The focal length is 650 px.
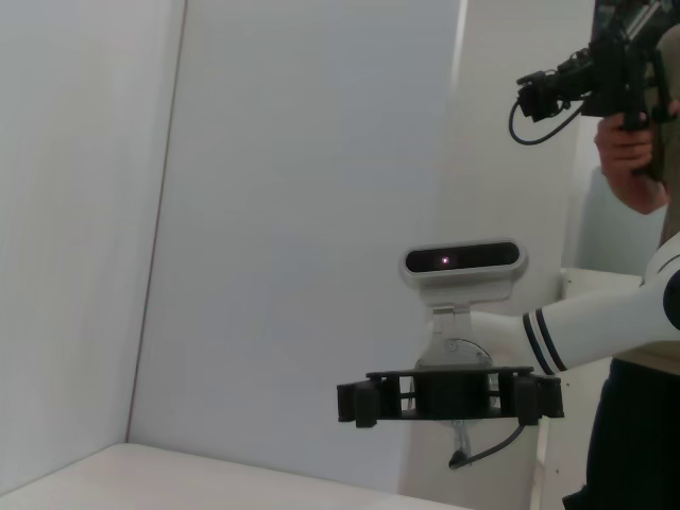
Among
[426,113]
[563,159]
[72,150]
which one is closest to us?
[72,150]

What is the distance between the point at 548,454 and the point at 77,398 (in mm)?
1460

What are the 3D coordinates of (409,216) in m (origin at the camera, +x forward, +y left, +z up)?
(0.835, -0.099, 0.054)

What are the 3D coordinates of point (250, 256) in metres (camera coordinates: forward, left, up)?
(0.870, 0.111, 0.002)

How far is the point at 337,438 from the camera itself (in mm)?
825

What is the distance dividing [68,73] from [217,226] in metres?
0.274

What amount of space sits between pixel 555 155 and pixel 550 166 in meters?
0.033

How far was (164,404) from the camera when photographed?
0.877 m

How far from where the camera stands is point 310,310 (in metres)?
0.846

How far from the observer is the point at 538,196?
1.856 metres

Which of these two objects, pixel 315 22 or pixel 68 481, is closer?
pixel 68 481

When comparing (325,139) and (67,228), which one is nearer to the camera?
(67,228)

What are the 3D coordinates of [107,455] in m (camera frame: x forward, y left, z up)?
(0.824, 0.284, -0.249)

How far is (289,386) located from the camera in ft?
2.766

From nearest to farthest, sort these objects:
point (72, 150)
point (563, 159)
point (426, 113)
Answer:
point (72, 150), point (426, 113), point (563, 159)

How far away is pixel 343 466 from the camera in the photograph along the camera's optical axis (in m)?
0.821

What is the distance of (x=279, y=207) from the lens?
87.0 cm

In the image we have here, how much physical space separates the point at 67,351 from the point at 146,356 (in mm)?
160

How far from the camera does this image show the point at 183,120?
2.986ft

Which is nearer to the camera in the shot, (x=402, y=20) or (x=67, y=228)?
(x=67, y=228)

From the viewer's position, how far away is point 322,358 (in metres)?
0.837

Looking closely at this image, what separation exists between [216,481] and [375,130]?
1.599ft

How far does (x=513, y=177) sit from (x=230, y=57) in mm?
1168
